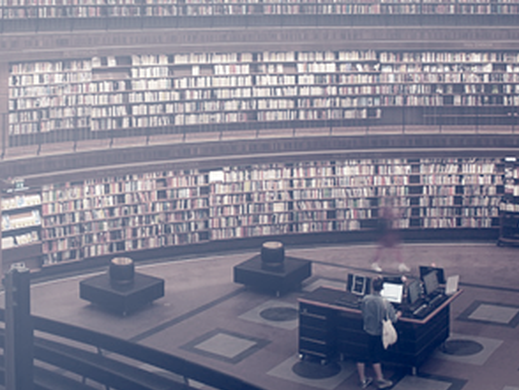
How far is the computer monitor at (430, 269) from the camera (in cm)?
1314.5
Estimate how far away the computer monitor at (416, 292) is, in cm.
1239.8
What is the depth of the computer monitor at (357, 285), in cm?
1252.3
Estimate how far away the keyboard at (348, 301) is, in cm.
1243.0
